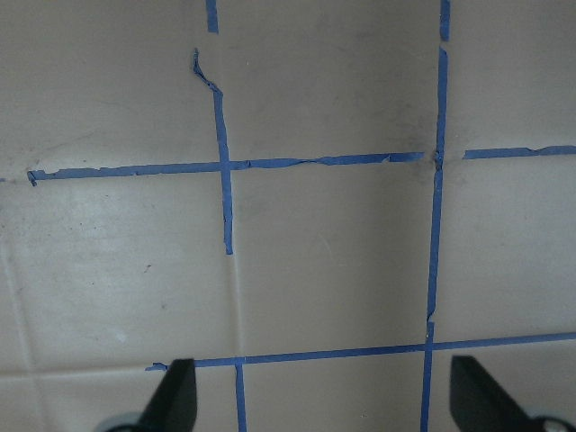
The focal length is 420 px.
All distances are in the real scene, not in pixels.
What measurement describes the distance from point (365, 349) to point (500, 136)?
0.30 m

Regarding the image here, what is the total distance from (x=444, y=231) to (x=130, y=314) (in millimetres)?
377

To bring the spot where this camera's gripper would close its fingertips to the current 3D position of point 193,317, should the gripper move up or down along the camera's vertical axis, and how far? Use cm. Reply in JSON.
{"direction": "down", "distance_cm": 6.2}

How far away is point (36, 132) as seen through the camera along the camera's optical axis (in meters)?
0.43

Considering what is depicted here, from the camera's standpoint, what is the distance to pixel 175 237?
18.31 inches

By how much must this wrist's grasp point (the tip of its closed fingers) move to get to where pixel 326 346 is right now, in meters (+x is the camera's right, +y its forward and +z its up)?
(0.029, 0.351, -0.104)

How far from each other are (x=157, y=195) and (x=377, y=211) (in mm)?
245

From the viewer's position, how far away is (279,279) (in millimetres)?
485

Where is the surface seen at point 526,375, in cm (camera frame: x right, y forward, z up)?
(30.4, 54.1, -21.2)

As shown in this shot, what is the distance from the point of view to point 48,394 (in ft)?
1.65

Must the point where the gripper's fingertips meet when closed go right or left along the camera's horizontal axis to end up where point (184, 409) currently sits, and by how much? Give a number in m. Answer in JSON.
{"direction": "left", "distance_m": 0.045}

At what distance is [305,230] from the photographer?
473mm

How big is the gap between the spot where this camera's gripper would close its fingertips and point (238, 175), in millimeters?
318

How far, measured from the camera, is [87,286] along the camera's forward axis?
47.2 centimetres

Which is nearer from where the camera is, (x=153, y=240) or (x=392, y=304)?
(x=153, y=240)

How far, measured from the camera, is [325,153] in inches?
17.84

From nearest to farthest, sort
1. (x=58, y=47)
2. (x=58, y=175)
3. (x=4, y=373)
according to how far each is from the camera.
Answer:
(x=58, y=47) < (x=58, y=175) < (x=4, y=373)

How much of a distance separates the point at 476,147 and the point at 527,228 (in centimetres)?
12.0

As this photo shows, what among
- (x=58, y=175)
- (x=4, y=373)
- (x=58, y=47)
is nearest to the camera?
(x=58, y=47)

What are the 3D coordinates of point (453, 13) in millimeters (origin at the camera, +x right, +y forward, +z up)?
(164, 427, 206)

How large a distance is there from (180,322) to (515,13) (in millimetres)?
500

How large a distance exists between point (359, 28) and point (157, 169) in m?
0.26

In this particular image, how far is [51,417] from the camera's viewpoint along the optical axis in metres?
0.51

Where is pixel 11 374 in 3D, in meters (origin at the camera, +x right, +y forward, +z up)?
(-0.337, 0.492, -0.193)

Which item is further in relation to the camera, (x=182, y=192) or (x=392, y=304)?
(x=392, y=304)

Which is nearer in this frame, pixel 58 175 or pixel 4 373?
pixel 58 175

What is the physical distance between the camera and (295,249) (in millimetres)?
478
